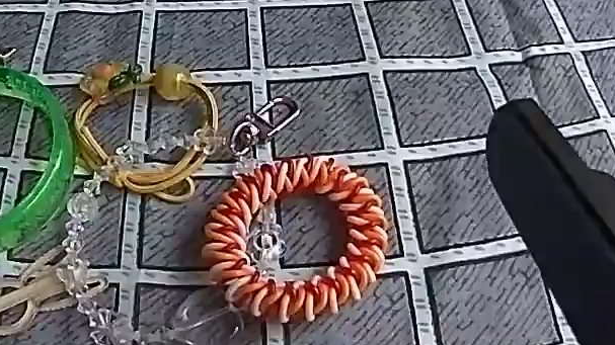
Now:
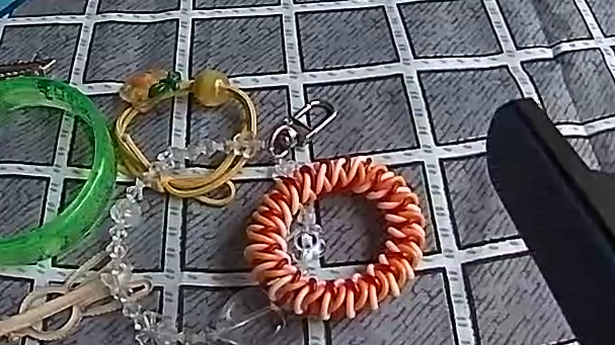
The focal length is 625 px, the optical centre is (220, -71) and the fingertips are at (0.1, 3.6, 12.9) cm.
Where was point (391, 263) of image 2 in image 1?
[352, 266]
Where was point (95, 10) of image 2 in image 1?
out of view
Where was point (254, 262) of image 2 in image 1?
[213, 261]
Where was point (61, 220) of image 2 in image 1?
[17, 212]
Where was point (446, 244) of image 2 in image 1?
[409, 247]
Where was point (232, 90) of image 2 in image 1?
[194, 85]
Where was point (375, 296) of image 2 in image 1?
[335, 300]
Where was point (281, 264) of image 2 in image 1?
[239, 264]
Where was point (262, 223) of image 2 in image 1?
[221, 221]
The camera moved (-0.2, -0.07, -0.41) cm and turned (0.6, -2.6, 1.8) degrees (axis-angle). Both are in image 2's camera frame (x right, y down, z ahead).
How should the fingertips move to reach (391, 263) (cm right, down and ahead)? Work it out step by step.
Match in image 1: (352, 266)
Lens distortion: too large to triangulate
Depth by eye ≈ 15.5 cm
Right of the camera ≈ 4.9 cm
Down from the camera ≈ 9.6 cm
From the fingertips = (right, down, depth) - fingertips = (4.9, 9.6, 15.5) - (0.1, 3.6, 12.9) = (4.8, 6.0, 2.6) cm
Would closing now pinch that exact spot? no
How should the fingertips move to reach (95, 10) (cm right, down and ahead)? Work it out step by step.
Match in image 1: out of view, so can't triangulate
Depth by eye ≈ 27.1 cm
Right of the camera = (x - centre x) × depth / focal length = (95 - 220) × 27.1 / 625 = -5.4 cm
Down from the camera = (y - centre y) × depth / focal length = (10 - (-71)) × 27.1 / 625 = 3.5 cm
From the fingertips = (right, down, depth) - fingertips = (-5.4, 3.5, 27.1) - (0.1, 3.6, 12.9) = (-5.5, -0.1, 14.2) cm
Would closing now pinch that exact spot? no
